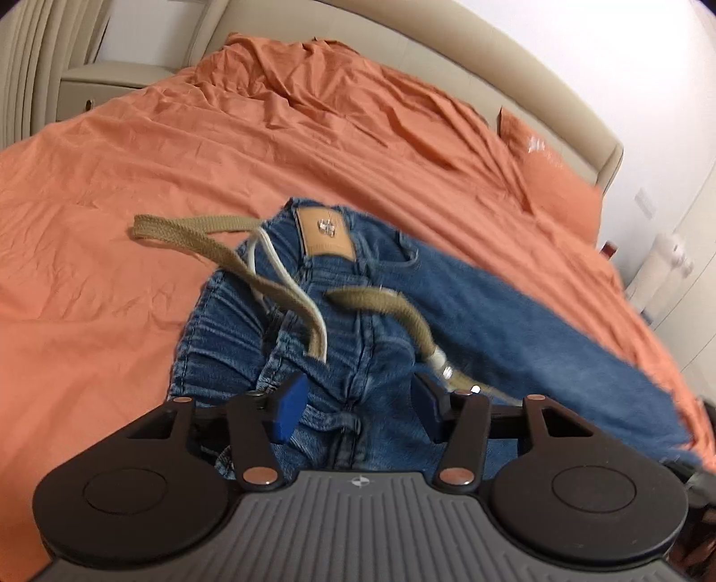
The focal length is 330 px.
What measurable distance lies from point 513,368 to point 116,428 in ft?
1.042

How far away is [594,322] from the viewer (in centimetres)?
55.4

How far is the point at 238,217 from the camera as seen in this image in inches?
10.37

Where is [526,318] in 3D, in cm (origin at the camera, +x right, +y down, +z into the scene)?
(22.5, 2.5, 40.9)

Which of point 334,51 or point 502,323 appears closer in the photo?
point 502,323

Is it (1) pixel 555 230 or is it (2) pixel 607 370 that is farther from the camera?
(1) pixel 555 230

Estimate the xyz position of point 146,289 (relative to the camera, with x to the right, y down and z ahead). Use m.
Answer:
(-0.129, -0.006, 0.174)

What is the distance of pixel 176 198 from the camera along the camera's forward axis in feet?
0.808

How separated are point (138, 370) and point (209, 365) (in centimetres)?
3.9

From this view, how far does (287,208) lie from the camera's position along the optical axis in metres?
0.308

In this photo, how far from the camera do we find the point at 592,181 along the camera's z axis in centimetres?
130.1

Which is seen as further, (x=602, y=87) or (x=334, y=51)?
(x=602, y=87)

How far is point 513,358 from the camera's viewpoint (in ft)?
1.035

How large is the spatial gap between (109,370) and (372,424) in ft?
0.454

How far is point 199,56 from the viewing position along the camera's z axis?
79.8 cm

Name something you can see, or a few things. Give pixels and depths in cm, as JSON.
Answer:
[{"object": "orange bed cover", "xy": [134, 178], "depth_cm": 23.7}, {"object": "tan belt", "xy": [251, 268], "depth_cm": 21.2}]

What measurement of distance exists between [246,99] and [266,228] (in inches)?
19.03

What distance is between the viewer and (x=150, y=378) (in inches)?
5.56
